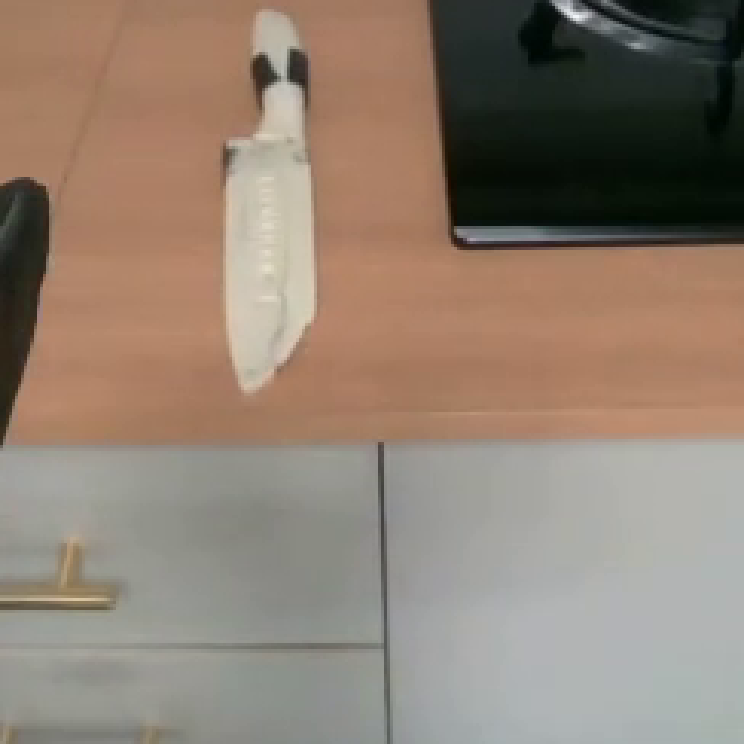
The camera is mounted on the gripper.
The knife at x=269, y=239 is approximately 4.0 cm in width.
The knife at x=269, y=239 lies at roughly 43.6 cm from the camera.
